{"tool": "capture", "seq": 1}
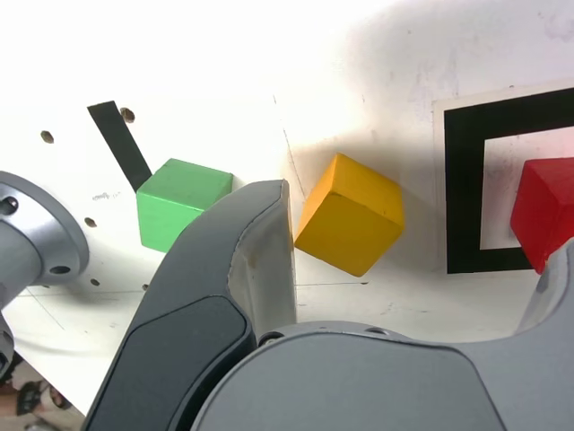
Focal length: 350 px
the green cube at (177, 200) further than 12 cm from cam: yep
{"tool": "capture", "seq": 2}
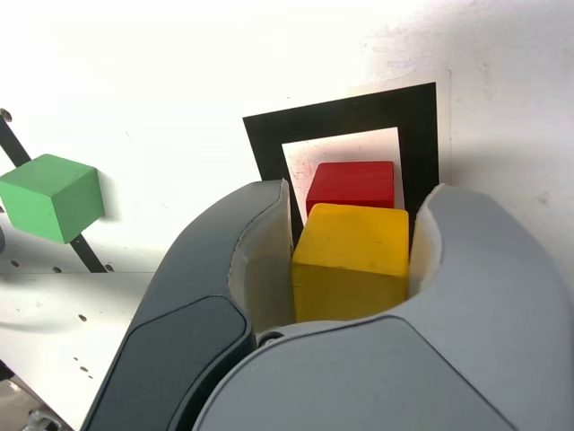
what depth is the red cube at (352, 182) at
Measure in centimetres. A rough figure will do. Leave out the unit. 17
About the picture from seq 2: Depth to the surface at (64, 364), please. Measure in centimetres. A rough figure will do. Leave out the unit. 44
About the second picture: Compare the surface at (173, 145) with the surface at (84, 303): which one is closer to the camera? surface at (173, 145)
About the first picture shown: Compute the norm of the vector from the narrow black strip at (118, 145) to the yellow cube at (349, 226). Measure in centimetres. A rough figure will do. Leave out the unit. 15
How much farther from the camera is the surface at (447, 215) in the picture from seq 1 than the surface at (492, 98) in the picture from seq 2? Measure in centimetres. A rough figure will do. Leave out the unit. 4
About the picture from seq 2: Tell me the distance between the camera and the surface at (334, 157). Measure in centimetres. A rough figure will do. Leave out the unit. 19
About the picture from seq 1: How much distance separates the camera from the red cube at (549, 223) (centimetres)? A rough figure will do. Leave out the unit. 15
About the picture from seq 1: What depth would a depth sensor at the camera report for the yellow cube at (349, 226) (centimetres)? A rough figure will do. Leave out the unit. 17
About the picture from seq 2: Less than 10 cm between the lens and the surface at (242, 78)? nope
